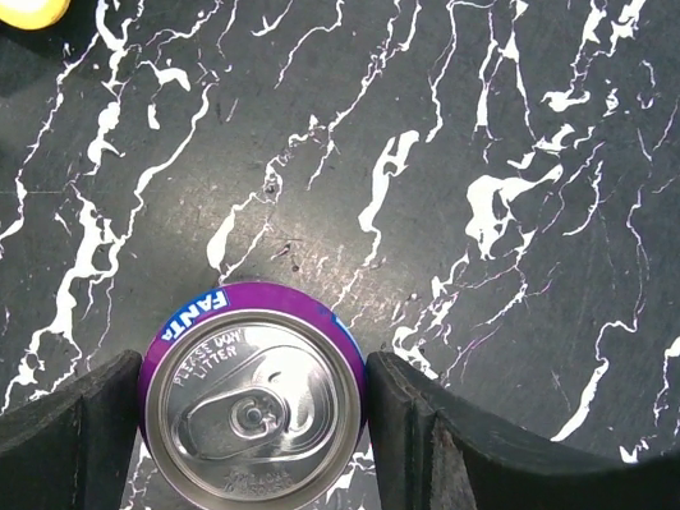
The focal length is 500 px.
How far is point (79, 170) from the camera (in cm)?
22.7
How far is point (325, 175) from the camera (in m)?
0.23
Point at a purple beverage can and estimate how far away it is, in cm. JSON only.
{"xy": [251, 378], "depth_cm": 12.6}
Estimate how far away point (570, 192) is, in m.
0.24
